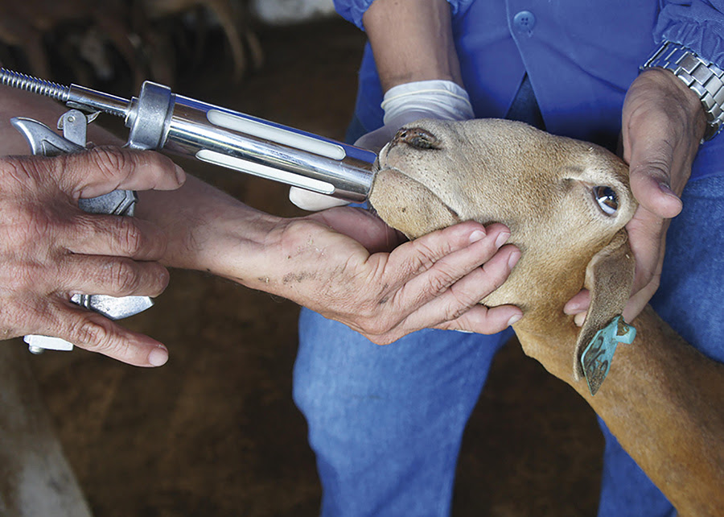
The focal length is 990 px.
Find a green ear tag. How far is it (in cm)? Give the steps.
Pixel: (604, 351)
Endpoints: (588, 388), (623, 317)
Size in pixels = sqrt((623 - 588)^2 + (388 - 317)^2) = 79 px
Physical size ≈ 4.9 cm
Depth = focal length * physical size / size in pixels = 990 * 4.9 / 79 = 61.4 cm
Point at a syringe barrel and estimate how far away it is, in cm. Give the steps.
Pixel: (249, 145)
Endpoints: (129, 111), (372, 179)
Size in pixels = sqrt((372 - 129)^2 + (179 - 111)^2) = 252 px
Physical size ≈ 14.5 cm
Depth = focal length * physical size / size in pixels = 990 * 14.5 / 252 = 57.0 cm
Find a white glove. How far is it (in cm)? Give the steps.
Pixel: (393, 120)
Endpoints: (295, 204), (454, 83)
Size in pixels = sqrt((454 - 295)^2 + (204 - 83)^2) = 200 px
Physical size ≈ 14.6 cm
Depth = focal length * physical size / size in pixels = 990 * 14.6 / 200 = 72.3 cm
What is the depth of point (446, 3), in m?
0.742
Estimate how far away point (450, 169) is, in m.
0.609
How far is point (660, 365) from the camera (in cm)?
68.3
